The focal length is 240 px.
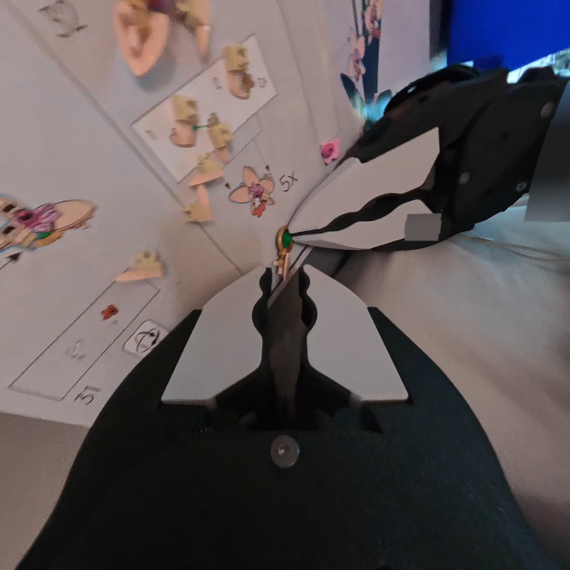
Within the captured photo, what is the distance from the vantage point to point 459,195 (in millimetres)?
140

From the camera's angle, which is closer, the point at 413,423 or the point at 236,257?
the point at 413,423

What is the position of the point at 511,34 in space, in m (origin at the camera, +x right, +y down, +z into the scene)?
(0.202, -0.223, 0.213)

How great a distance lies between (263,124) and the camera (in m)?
0.13

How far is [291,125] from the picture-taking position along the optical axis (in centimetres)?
13.9

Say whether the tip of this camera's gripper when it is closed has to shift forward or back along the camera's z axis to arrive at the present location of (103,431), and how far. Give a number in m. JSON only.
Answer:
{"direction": "back", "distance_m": 0.087}

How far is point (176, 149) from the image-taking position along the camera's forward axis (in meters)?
0.10

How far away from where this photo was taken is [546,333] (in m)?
0.14

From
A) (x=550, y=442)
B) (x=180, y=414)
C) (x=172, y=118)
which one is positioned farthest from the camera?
(x=550, y=442)

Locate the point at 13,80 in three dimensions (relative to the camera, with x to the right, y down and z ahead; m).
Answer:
(-0.075, -0.057, 0.067)

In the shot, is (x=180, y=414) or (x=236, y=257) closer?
(x=180, y=414)

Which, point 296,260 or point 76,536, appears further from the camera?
point 296,260

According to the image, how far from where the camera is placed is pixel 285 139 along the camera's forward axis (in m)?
0.14

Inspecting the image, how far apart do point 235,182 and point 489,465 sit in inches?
5.35

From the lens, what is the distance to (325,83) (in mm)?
149

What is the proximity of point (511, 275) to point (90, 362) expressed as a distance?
235 millimetres

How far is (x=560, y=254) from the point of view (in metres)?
0.14

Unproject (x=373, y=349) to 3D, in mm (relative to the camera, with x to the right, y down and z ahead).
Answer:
(28, 21, 77)

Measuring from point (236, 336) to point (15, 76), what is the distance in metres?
0.10

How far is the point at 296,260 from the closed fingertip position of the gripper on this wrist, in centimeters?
3.5

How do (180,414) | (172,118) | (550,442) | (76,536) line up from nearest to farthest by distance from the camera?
(76,536) → (180,414) → (172,118) → (550,442)

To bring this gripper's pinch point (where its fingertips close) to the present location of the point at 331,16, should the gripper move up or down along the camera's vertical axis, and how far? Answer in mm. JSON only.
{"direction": "up", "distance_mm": 145}

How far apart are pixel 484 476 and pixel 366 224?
0.13 m

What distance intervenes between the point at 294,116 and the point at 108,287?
5.21 inches

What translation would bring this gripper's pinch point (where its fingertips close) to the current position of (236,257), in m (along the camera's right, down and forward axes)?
(-0.028, -0.007, -0.006)

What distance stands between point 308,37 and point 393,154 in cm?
8.0

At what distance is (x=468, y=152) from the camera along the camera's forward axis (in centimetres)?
12.5
